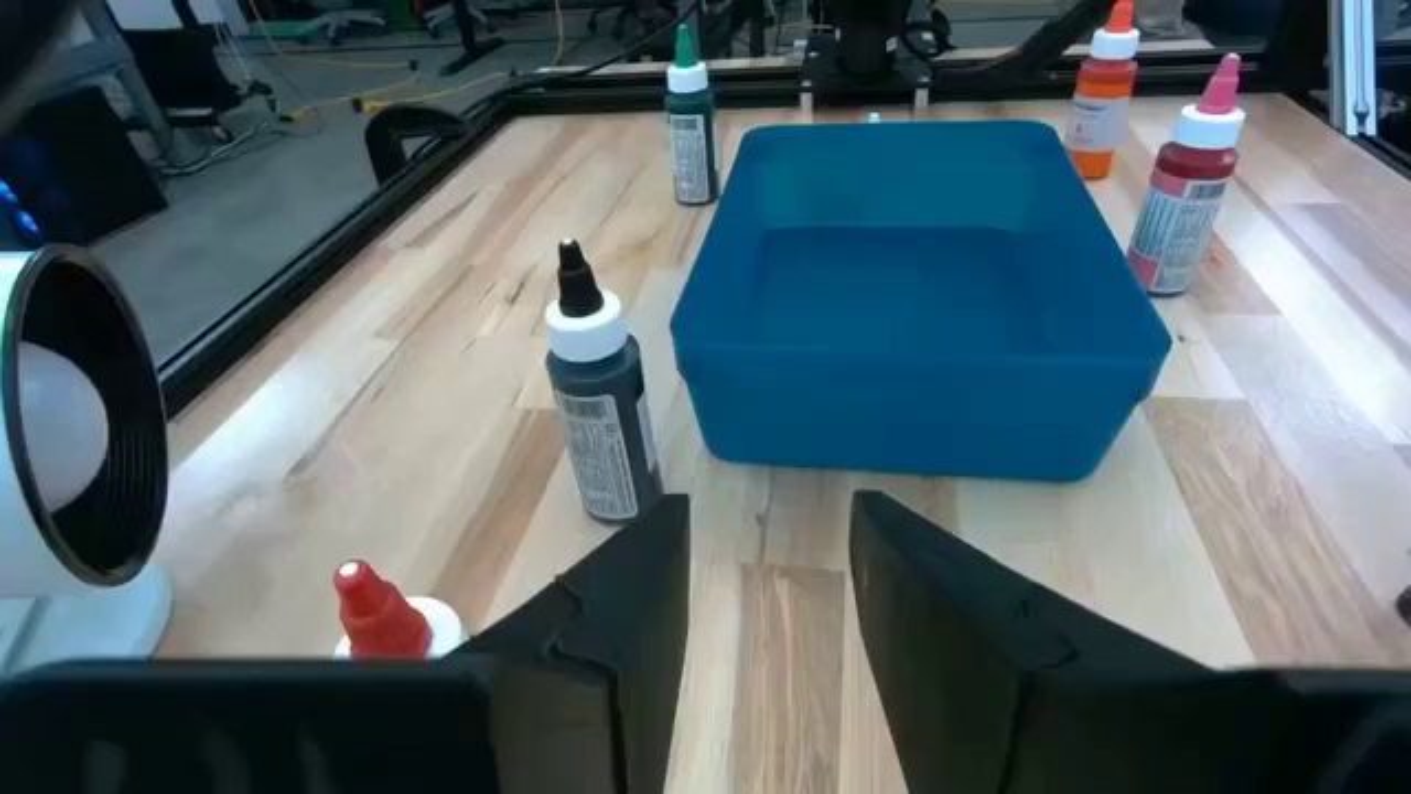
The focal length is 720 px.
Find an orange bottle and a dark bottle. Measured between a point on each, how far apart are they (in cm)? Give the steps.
Orange bottle: at (1094, 135), depth ≈ 50.1 cm
Dark bottle: at (596, 356), depth ≈ 25.1 cm
Gap across the image ≈ 35.7 cm
Depth gap = 50.1 - 25.1 = 25.0 cm
Straight-line distance = sqrt(gap across the image^2 + depth gap^2) = sqrt(35.7^2 + 25.0^2) = 43.6 cm
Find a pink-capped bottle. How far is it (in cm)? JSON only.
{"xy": [1193, 173], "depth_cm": 35.2}
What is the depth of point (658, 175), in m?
0.589
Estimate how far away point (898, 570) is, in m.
0.083
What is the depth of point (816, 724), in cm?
22.6
